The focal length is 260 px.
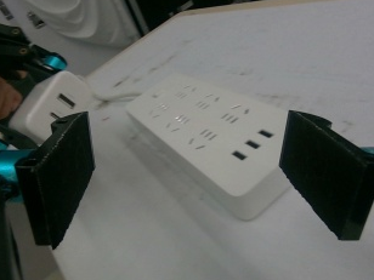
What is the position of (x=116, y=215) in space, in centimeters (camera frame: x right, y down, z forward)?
(-6.6, 7.0, 24.0)

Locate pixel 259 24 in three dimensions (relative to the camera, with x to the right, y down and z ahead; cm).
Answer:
(12.0, -19.3, 45.1)

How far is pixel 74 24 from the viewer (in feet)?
5.670

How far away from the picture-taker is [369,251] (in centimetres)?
15.4

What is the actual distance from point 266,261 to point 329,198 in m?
0.100

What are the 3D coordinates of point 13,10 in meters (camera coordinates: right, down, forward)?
(-1.074, -0.808, 1.551)

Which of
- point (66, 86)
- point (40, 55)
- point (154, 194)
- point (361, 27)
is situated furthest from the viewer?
point (361, 27)

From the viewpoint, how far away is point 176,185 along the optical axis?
0.242 metres

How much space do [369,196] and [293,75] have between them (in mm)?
255

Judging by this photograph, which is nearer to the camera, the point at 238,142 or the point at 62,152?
the point at 62,152

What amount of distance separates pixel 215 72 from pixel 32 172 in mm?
341

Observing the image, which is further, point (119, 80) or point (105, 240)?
point (119, 80)

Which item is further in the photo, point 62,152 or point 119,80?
point 119,80

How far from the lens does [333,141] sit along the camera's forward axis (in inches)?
3.26

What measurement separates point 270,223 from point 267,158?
0.147ft

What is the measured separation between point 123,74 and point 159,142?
29.7 cm

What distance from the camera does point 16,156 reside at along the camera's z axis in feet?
0.254

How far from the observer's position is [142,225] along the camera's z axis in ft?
0.721

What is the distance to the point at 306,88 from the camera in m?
0.281

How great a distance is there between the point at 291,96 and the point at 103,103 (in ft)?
0.973

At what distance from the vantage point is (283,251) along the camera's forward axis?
0.168 metres

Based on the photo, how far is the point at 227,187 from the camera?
7.15 inches

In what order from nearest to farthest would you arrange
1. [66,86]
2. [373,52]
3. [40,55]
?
[66,86]
[40,55]
[373,52]
